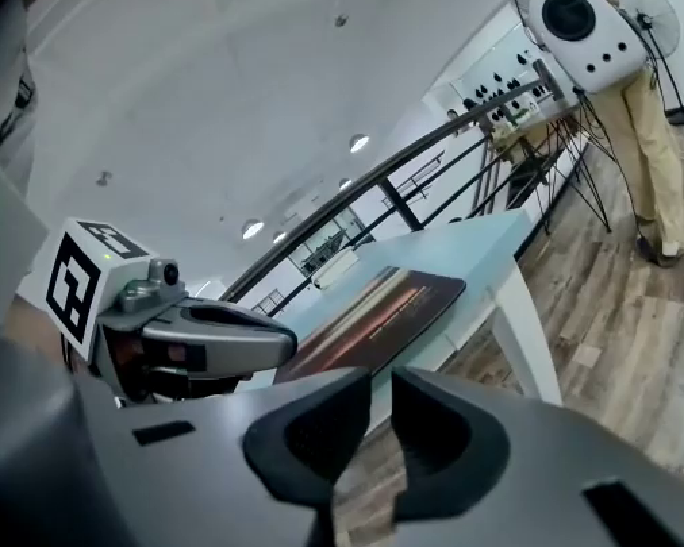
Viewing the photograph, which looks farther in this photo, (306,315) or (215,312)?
(306,315)

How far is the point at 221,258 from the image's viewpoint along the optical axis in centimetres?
521.5

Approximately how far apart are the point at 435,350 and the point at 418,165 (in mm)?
5823

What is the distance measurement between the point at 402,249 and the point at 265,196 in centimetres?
607.6

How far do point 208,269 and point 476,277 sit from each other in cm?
542.4

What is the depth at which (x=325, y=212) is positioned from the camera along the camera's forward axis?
96.9cm

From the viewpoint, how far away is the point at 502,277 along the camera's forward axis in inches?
6.67

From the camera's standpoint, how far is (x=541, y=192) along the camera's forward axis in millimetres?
1123

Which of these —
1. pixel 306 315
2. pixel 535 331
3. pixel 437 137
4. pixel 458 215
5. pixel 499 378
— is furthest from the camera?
pixel 458 215

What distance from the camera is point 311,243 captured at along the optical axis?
7.507m

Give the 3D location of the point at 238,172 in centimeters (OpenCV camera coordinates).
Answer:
(-225.6, -209.3, 393.8)

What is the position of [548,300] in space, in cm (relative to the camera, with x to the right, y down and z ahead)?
(99.2, 14.8, 67.9)

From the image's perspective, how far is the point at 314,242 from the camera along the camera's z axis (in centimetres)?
749.8

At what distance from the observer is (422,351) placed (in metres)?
0.158

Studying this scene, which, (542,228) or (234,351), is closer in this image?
(234,351)

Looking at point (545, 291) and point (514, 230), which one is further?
point (545, 291)

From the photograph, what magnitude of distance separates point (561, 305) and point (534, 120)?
40.80 inches

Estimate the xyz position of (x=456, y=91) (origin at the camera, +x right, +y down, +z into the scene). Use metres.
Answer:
(2.489, -4.371, 3.260)

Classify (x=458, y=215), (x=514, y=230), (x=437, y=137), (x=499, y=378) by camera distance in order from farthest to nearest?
(x=458, y=215), (x=437, y=137), (x=499, y=378), (x=514, y=230)

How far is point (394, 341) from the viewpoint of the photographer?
5.67 inches

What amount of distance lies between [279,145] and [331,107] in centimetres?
146.1

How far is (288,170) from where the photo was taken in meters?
5.239

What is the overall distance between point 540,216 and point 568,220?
212mm
